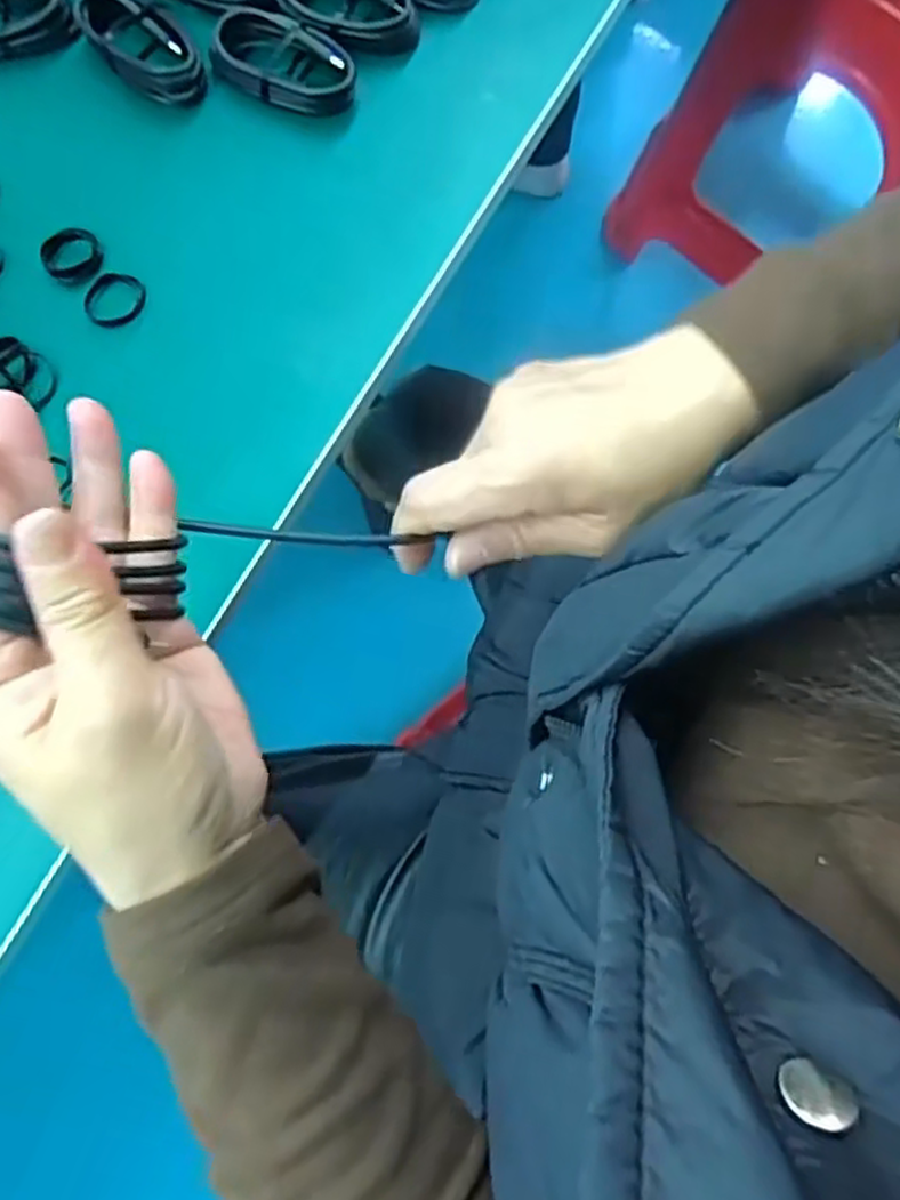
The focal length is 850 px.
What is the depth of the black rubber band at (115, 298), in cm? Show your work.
Edges: (83, 300), (146, 300)
Real span ≈ 2.9 cm
Span in pixels = 146 − 83 = 63 px
Distance from the camera = focal length × real span / span in pixels = 850 × 2.9 / 63 = 39.1 cm
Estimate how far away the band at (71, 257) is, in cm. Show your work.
Edges: (39, 257), (103, 257)
Real span ≈ 3.0 cm
Span in pixels = 103 − 39 = 64 px
Distance from the camera = focal length × real span / span in pixels = 850 × 3.0 / 64 = 39.8 cm
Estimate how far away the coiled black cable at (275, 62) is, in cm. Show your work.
Edges: (214, 29), (354, 99)
Real span ≈ 7.6 cm
Span in pixels = √((354 − 214)² + (99 − 29)²) = 157 px
Distance from the camera = focal length × real span / span in pixels = 850 × 7.6 / 157 = 41.1 cm
